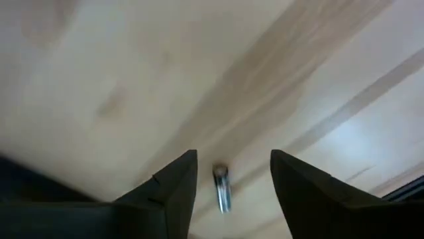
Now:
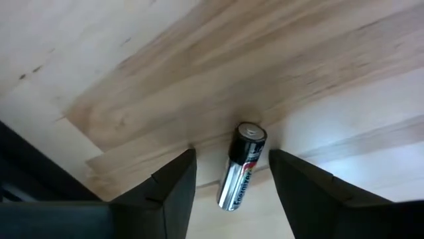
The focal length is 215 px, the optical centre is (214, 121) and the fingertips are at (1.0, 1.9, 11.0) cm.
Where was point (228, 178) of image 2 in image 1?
[219, 197]
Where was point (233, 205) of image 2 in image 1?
[226, 210]
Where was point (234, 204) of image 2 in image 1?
[226, 209]
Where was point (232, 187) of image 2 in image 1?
[222, 201]
